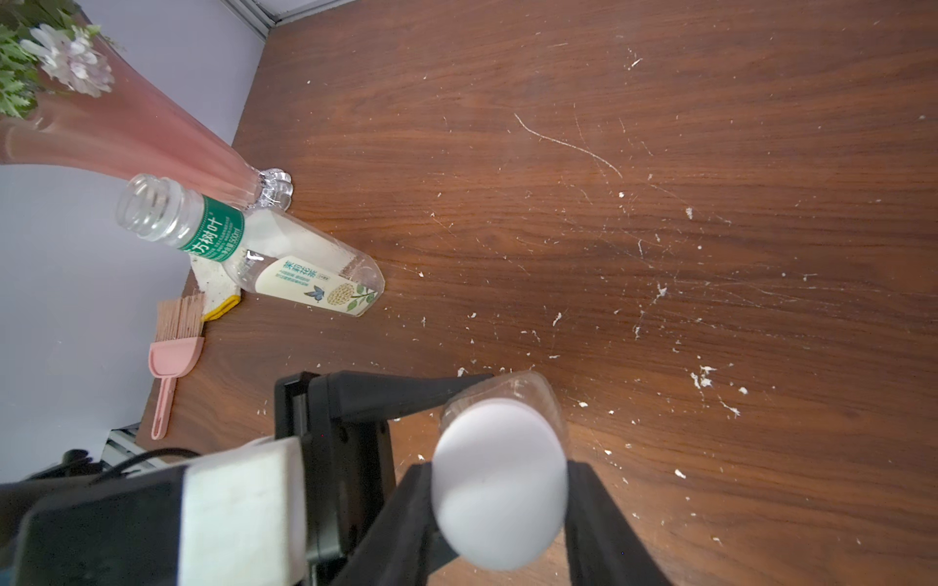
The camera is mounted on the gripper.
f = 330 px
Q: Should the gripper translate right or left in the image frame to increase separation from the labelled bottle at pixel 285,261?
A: Right.
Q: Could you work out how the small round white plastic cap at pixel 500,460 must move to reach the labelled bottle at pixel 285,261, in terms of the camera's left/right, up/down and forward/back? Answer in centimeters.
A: Left: 17.4 cm, up: 6.8 cm, forward: 18.9 cm.
